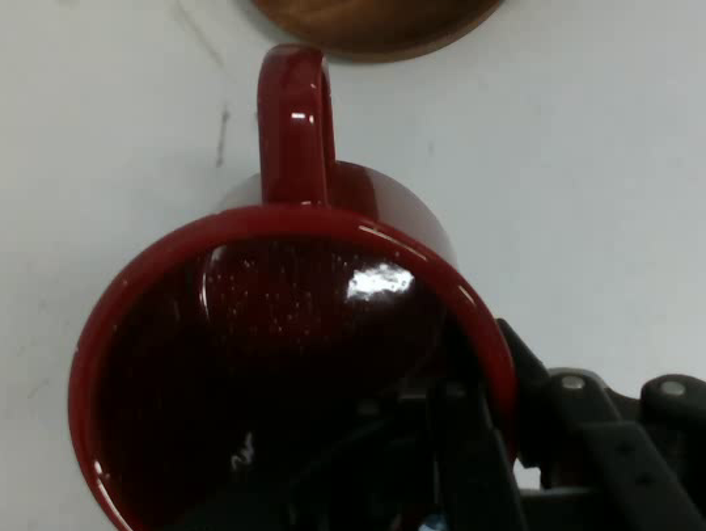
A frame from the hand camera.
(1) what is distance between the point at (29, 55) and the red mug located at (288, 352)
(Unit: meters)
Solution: Approximately 0.239 metres.
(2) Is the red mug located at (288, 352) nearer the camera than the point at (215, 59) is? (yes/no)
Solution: Yes.
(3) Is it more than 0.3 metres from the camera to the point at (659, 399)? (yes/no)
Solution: No.
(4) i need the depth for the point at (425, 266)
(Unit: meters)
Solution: That's 0.151 metres.
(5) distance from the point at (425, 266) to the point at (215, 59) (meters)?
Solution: Straight line: 0.247 metres.
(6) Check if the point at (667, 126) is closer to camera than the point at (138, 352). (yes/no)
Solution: No.
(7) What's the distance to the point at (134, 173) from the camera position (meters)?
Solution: It's 0.358 metres away.
